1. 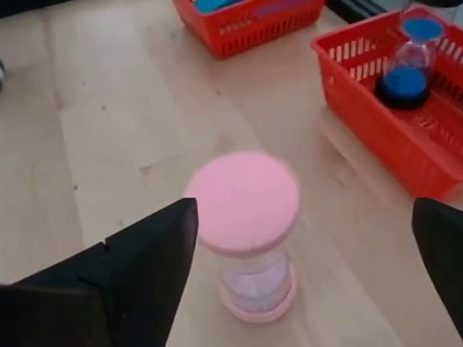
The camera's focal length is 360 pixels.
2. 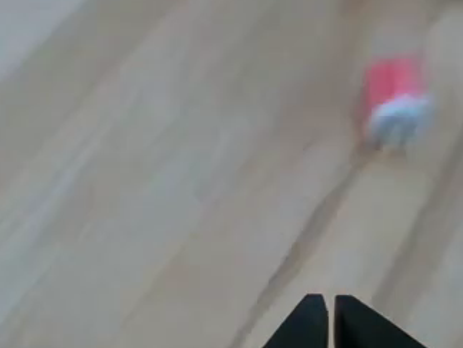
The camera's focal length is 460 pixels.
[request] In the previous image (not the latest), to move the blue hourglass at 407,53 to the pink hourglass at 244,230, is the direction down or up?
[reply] down
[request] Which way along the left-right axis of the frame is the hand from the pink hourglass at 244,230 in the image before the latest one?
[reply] right
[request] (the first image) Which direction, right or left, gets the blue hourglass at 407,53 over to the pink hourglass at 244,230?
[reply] left
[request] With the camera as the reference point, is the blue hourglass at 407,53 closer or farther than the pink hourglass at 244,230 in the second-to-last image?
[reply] farther
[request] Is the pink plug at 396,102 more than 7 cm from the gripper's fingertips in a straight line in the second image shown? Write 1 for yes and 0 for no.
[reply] 1
